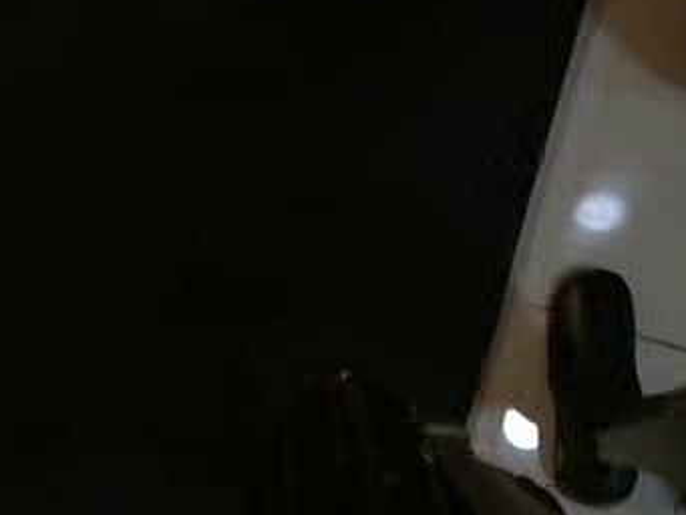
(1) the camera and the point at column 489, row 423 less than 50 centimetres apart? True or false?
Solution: false
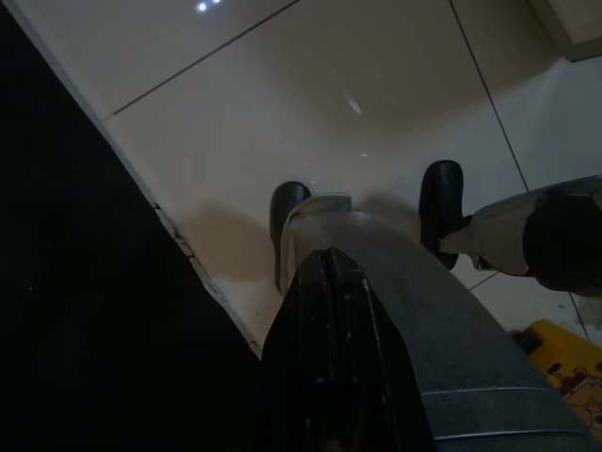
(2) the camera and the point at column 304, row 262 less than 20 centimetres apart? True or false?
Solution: true
